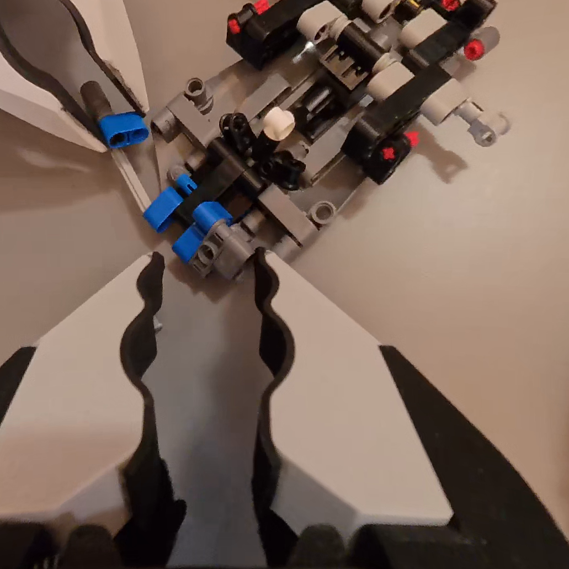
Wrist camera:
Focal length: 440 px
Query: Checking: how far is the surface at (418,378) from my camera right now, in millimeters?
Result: 91 mm
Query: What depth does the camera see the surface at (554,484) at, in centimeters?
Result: 15.7 cm
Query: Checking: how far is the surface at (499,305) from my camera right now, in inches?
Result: 6.5 in
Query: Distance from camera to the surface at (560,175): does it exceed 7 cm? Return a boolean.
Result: true
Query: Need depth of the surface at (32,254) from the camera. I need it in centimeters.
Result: 16.5 cm
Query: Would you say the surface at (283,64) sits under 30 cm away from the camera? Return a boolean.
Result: true
